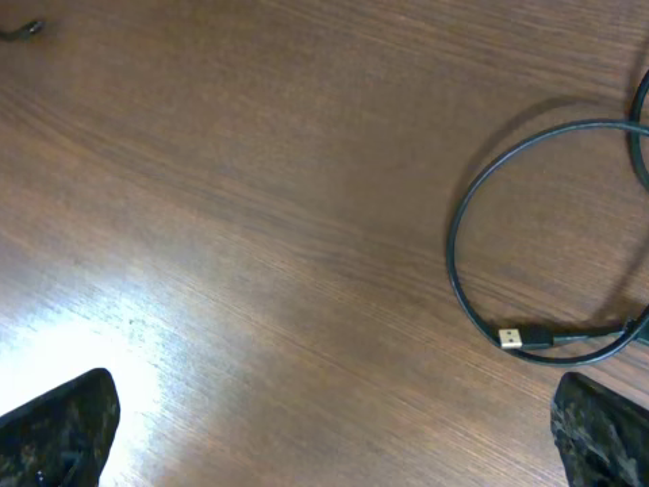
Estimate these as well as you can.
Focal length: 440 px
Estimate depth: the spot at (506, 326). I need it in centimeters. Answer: Roughly 28.9 centimeters.
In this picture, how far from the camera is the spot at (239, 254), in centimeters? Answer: It's about 34.8 centimeters away.
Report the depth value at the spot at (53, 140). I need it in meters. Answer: Roughly 0.411 meters.
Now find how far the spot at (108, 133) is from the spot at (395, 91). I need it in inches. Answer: Roughly 10.0 inches.
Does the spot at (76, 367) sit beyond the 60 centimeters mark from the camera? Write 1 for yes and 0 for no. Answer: 0
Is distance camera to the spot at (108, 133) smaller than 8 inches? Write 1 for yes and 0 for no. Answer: 0
